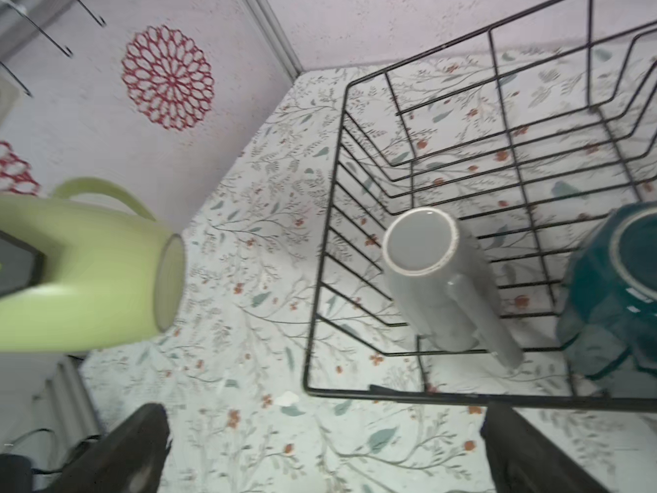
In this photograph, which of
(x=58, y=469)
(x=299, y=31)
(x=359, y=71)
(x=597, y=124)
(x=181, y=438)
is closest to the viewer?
(x=597, y=124)

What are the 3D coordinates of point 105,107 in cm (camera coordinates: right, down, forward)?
(-38.4, -22.5, 56.1)

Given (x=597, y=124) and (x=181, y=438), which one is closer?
(x=597, y=124)

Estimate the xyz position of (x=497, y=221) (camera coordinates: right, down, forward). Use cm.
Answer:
(17.6, -2.5, 34.5)

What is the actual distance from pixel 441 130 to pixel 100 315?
43.1 cm

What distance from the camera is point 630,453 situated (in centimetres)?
22.2

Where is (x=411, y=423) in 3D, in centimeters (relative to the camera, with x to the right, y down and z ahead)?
(7.2, 14.3, 29.2)

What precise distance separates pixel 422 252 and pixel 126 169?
600 millimetres

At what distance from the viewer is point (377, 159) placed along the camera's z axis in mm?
483

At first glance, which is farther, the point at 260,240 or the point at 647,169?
the point at 260,240

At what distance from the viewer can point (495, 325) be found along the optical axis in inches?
8.43

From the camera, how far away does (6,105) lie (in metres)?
0.188

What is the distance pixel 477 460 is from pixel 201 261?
46.5cm

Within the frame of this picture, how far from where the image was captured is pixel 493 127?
1.344 feet

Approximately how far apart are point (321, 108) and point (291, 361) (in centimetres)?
44.7

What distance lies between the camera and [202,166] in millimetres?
709

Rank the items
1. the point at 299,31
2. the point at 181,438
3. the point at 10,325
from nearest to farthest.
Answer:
the point at 10,325, the point at 181,438, the point at 299,31

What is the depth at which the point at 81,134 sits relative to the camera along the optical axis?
0.548 meters

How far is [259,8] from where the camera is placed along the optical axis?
0.687 meters

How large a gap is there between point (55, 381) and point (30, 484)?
0.309 metres

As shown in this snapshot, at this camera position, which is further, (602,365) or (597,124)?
(597,124)

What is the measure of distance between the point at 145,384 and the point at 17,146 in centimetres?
39.1

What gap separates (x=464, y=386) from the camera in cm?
28.7
